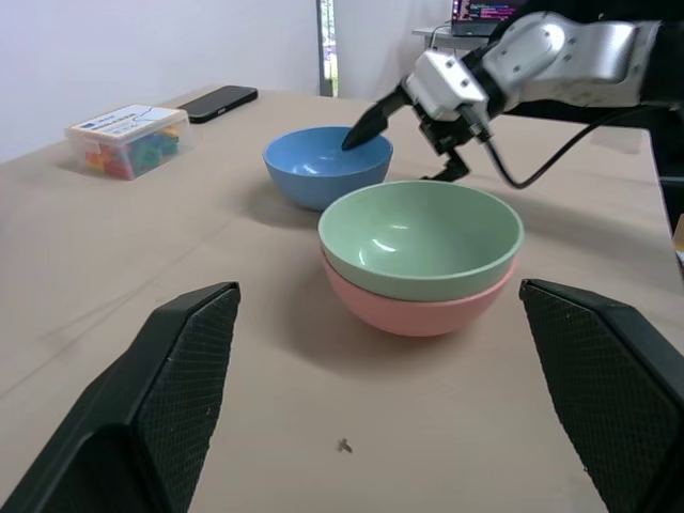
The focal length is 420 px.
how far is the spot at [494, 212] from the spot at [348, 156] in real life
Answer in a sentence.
A straight line from the spot at [348, 156] to the spot at [494, 212] would be 22.2 cm long.

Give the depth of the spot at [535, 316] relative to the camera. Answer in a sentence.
From the lens, the spot at [535, 316] is about 9.6 cm away.

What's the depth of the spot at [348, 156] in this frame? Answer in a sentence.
The spot at [348, 156] lies at roughly 48.3 cm from the camera.

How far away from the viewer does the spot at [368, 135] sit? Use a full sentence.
The distance from the camera to the spot at [368, 135] comes out to 43.1 cm.

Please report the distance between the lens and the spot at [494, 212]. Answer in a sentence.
From where the picture was taken, the spot at [494, 212] is about 30.4 cm away.

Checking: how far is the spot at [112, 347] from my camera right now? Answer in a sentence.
Measured from the camera, the spot at [112, 347] is 30.1 cm away.

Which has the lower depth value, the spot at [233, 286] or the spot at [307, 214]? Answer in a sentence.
The nearer to the camera, of the spot at [233, 286] and the spot at [307, 214], is the spot at [233, 286].

